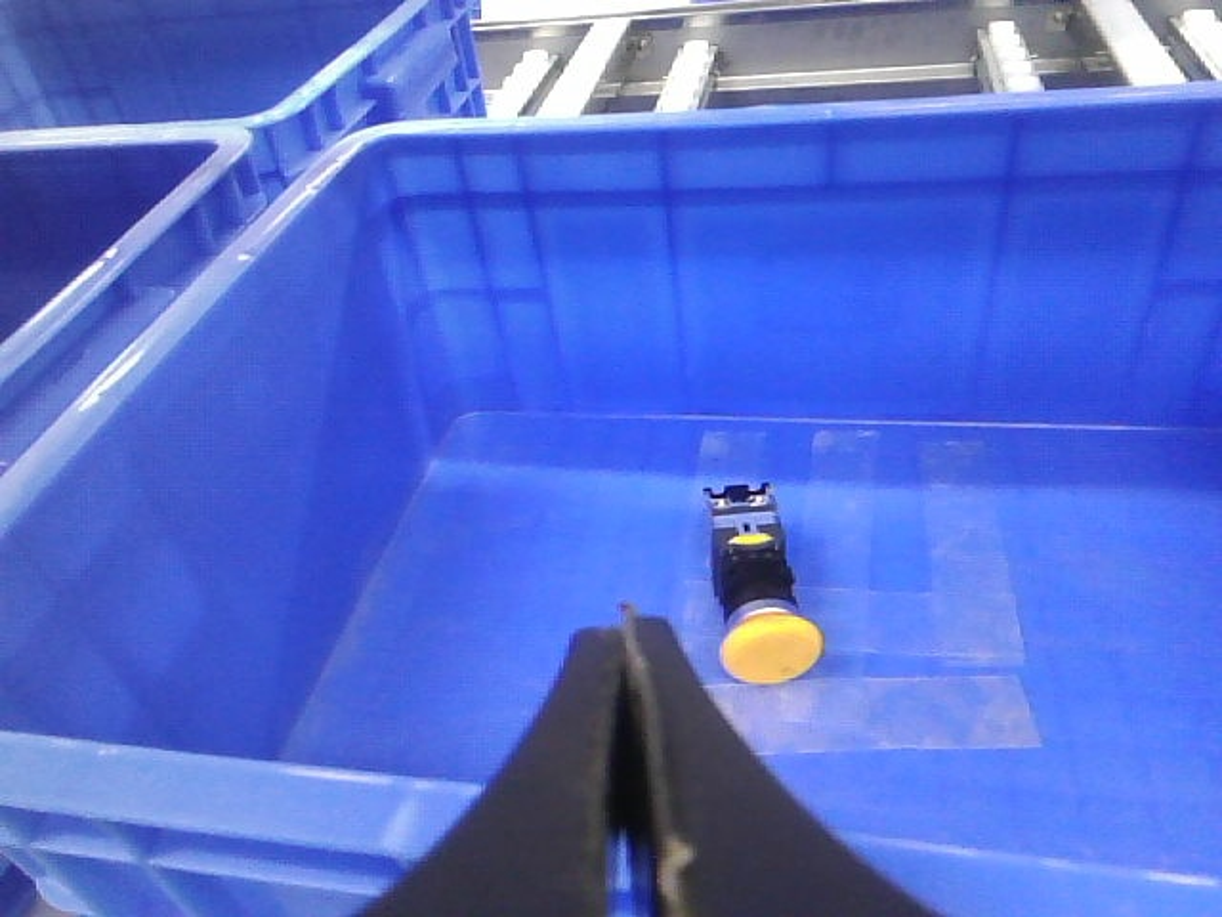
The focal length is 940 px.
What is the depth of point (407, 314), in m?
0.459
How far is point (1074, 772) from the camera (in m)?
0.339
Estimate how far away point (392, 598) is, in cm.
42.3
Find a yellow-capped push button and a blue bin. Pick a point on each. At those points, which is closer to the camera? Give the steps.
Yellow-capped push button: at (770, 648), depth ≈ 36.7 cm
Blue bin: at (426, 428), depth ≈ 48.8 cm
Depths: 36.7 < 48.8
Closer: yellow-capped push button
